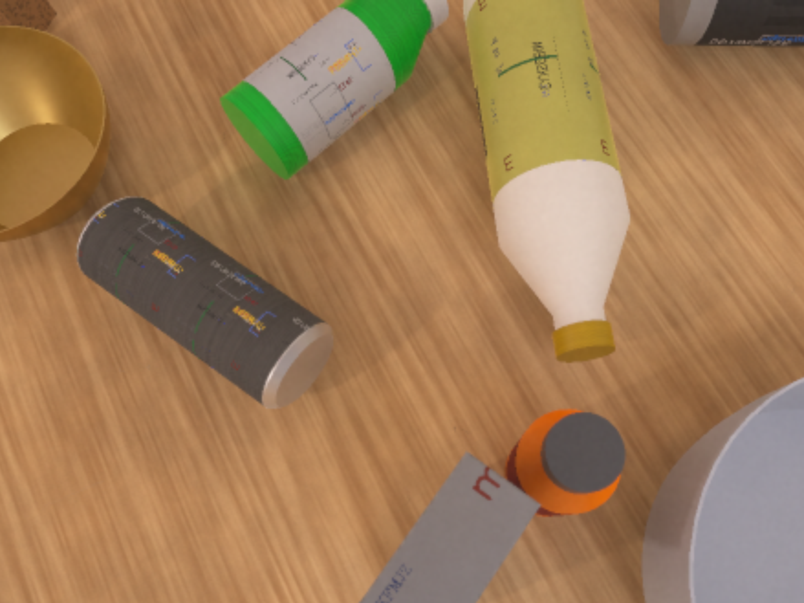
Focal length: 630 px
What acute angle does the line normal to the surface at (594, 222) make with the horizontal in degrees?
59°.
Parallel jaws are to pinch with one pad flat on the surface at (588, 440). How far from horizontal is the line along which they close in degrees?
90°.
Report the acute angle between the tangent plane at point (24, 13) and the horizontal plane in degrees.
90°.
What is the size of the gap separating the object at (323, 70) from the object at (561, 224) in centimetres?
0.9 cm.
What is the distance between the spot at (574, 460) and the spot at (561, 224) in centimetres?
12.4 cm.
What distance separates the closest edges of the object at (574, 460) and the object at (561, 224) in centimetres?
3.3 cm.
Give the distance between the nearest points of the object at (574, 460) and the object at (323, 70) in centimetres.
19.8 cm.
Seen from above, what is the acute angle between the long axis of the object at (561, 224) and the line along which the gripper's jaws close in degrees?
82°.
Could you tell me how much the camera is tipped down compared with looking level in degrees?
69°.
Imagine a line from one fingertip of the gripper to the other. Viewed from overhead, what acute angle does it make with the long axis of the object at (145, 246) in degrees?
34°.
